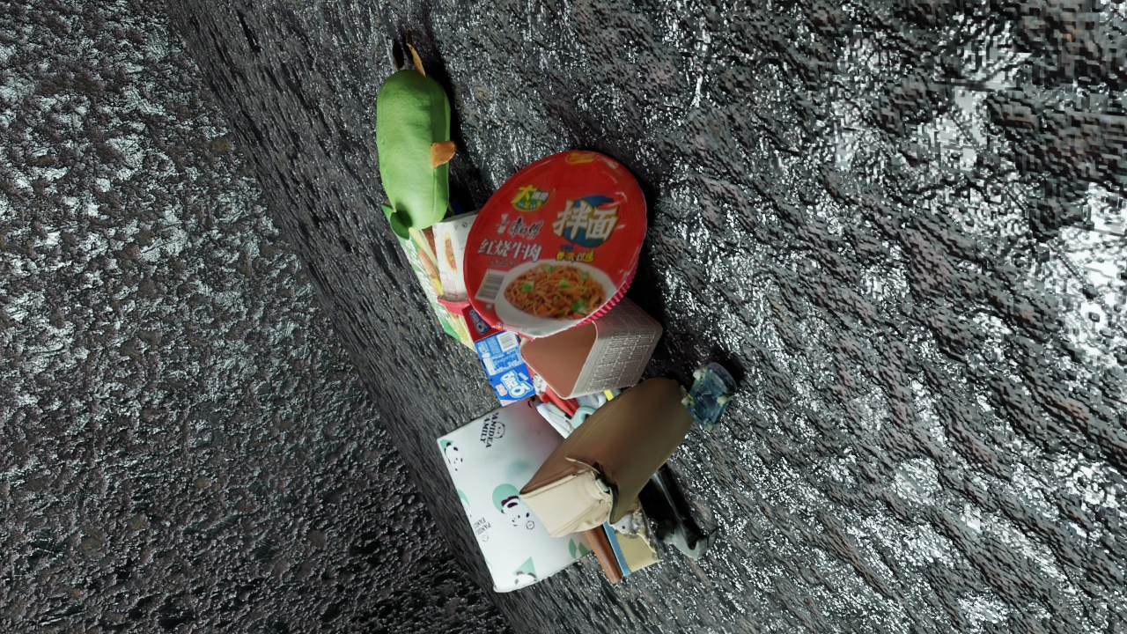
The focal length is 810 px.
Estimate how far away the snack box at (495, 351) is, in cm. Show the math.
Endpoints: (471, 308), (504, 405)
Actual span ≈ 13.8 cm
Apparent span = √((504 − 471)² + (405 − 308)²) = 102 px
Depth = focal length × actual span ÷ apparent span = 810 × 13.8 ÷ 102 = 109.6 cm
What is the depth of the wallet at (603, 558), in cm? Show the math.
Endpoints: (592, 528), (618, 582)
Actual span ≈ 8.3 cm
Apparent span = √((618 − 592)² + (582 − 528)²) = 60 px
Depth = focal length × actual span ÷ apparent span = 810 × 8.3 ÷ 60 = 112.1 cm
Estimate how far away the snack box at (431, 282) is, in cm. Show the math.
Endpoints: (410, 228), (469, 348)
Actual span ≈ 19.5 cm
Apparent span = √((469 − 410)² + (348 − 228)²) = 134 px
Depth = focal length × actual span ÷ apparent span = 810 × 19.5 ÷ 134 = 117.9 cm
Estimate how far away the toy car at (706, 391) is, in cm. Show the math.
Endpoints: (724, 367), (693, 418)
Actual span ≈ 5.9 cm
Apparent span = √((724 − 693)² + (418 − 367)²) = 60 px
Depth = focal length × actual span ÷ apparent span = 810 × 5.9 ÷ 60 = 79.7 cm
